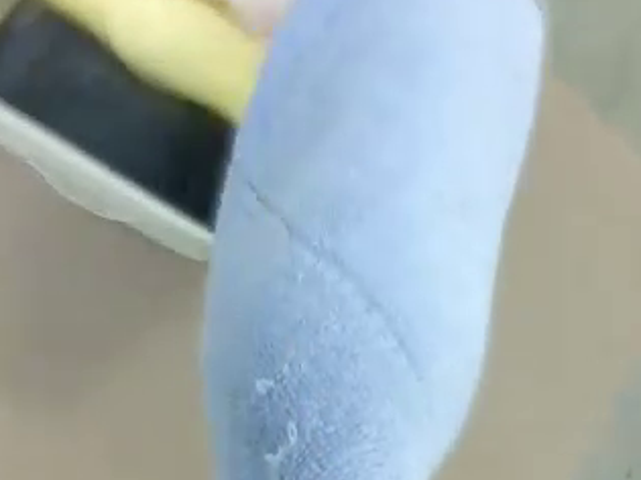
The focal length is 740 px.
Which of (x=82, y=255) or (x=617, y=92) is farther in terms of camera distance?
(x=617, y=92)

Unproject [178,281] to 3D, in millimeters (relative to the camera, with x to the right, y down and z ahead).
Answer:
(-104, 29, 533)

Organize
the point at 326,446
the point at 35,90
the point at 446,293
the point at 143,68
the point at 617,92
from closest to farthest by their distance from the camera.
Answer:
the point at 326,446, the point at 446,293, the point at 35,90, the point at 143,68, the point at 617,92

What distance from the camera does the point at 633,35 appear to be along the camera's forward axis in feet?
5.899

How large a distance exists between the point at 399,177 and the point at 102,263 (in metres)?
0.408

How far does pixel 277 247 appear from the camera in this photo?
0.143 meters

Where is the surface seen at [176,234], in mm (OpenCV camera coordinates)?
(-87, -4, 440)

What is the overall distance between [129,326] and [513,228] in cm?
32.5

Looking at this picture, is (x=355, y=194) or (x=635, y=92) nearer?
(x=355, y=194)

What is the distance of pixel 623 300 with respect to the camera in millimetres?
645

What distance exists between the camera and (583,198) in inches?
25.02

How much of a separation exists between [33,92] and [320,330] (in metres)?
0.372

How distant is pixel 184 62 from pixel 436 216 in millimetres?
360

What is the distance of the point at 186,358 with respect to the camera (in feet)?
1.745

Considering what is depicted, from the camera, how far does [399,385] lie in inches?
5.00

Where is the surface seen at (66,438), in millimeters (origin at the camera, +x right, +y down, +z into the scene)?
(-187, 141, 502)

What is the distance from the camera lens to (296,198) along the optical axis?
14.8cm

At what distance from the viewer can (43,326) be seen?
0.504m

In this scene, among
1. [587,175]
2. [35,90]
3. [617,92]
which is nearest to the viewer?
[35,90]

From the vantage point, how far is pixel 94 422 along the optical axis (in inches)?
20.06

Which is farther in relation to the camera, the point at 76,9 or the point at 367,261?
the point at 76,9

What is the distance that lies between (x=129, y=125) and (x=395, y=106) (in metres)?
0.322

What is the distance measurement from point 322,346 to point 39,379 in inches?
16.95
